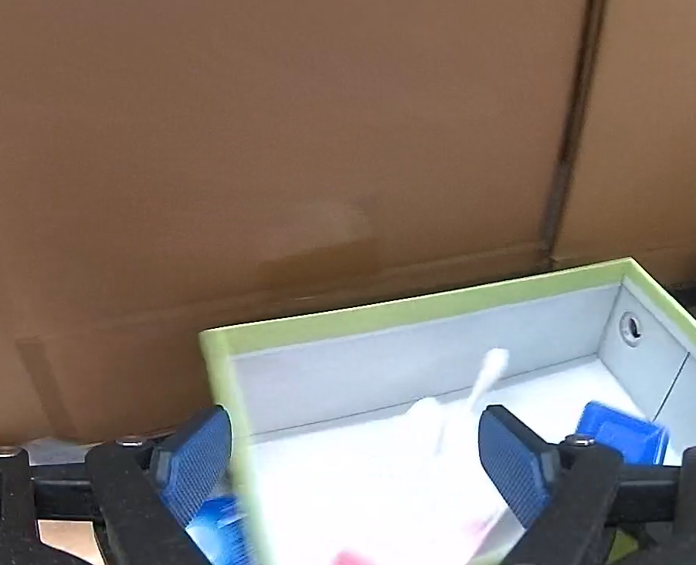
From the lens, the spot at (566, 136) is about 0.279 meters away.
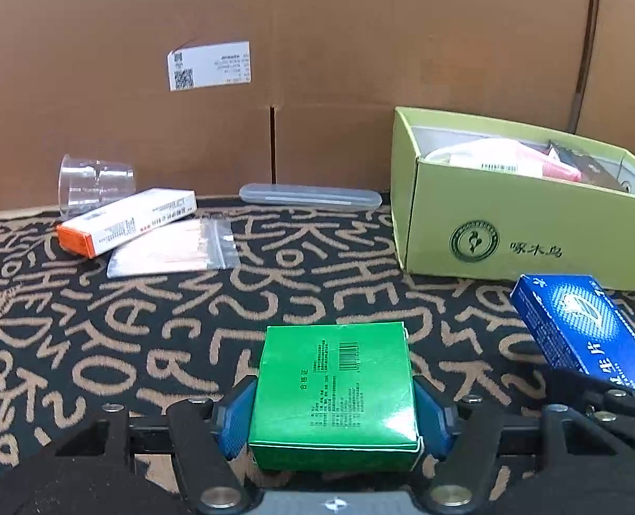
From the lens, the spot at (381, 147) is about 0.379 meters away.
